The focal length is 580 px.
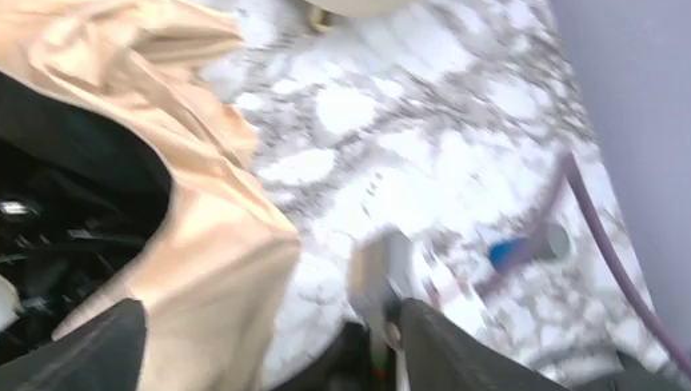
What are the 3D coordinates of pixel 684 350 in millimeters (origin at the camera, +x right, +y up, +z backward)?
(408, -188, -713)

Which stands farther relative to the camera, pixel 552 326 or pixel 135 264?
pixel 552 326

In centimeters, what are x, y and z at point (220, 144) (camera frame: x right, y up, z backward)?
(-7.2, 2.9, -32.8)

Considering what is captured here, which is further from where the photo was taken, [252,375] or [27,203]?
[252,375]

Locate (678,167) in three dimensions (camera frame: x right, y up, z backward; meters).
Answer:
(0.382, 0.031, -0.697)

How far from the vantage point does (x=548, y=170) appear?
64.4 cm

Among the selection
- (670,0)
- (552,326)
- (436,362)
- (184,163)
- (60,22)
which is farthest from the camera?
(670,0)

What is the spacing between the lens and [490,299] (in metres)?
0.524

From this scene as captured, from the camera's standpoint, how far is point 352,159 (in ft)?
1.547

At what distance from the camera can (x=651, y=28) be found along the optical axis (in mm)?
700

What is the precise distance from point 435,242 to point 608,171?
347mm

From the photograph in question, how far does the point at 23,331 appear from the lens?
0.271 meters

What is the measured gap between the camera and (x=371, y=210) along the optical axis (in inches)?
18.44

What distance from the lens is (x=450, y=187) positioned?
53.6 centimetres

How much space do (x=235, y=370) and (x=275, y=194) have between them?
14.1 cm

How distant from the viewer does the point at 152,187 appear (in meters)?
0.248

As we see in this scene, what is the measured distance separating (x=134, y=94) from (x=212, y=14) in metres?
0.083

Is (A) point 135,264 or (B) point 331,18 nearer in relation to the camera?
(A) point 135,264

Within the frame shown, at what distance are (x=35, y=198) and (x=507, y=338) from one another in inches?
16.19

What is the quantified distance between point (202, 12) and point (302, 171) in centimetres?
14.3

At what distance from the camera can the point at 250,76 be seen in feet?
1.415

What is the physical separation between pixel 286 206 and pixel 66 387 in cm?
32.9

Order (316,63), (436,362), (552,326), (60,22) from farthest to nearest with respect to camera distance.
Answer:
(552,326) → (316,63) → (60,22) → (436,362)
